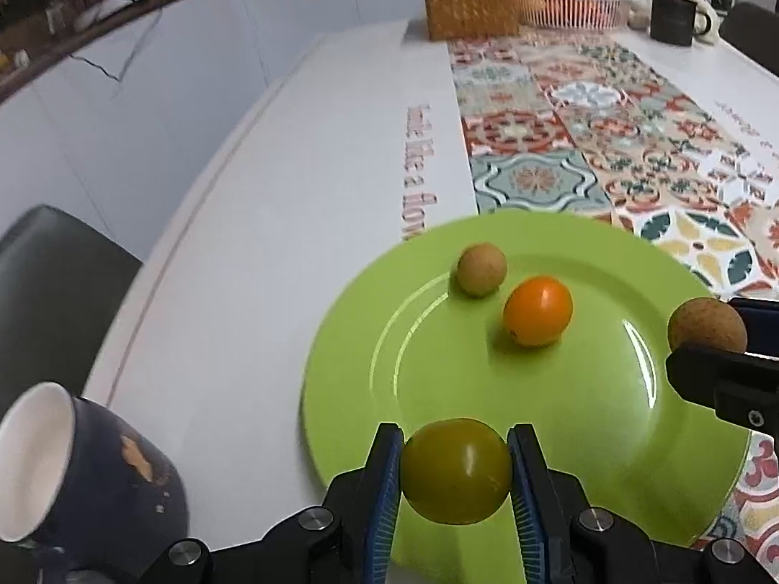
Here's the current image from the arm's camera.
Compared with the greenish-yellow fruit at 457,473, does the orange fruit at 537,311 need the focus ring turned more toward infinity?
Answer:
yes
Suppose you skip the orange fruit at 537,311 except when it is farther from the camera than the greenish-yellow fruit at 457,473. Do you skip the orange fruit at 537,311?
Answer:
no
If each object's y is its pixel distance from the top edge of the image, which is farther from zero, the orange fruit at 537,311 or the greenish-yellow fruit at 457,473?
Answer:
the greenish-yellow fruit
Which side of centre would the orange fruit at 537,311 appear on in a copy of this photo wrongly mirrored left-to-right once, right or left?
Answer:
left
